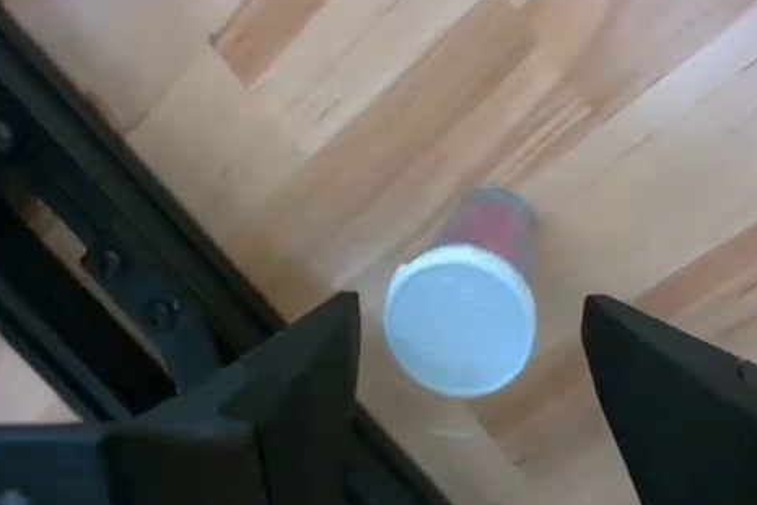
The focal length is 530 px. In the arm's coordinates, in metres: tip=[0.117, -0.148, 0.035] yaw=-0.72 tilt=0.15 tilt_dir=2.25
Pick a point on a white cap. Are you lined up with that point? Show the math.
White cap: at (458, 321)
Where the gripper would land: (474, 314)
Offset right in the picture ≈ -0.002 m
Offset up in the picture ≈ 0.009 m
Picture right, in the arm's axes = (cos(yaw), sin(yaw)) = (cos(-0.72), sin(-0.72)) = (0.752, -0.659)
Picture up, in the arm's axes = (-sin(yaw), cos(yaw)) = (0.659, 0.752)
Move = offset right * picture right + offset up * picture up = -0.002 * (0.752, -0.659) + 0.009 * (0.659, 0.752) = (0.004, 0.008) m
New position = tip + move = (0.117, -0.148) + (0.004, 0.008) = (0.121, -0.140) m
Length of the move = sqrt(0.004^2 + 0.008^2) = 0.009 m
Lined up (within 0.02 m)? 0.009 < 0.02, so yes
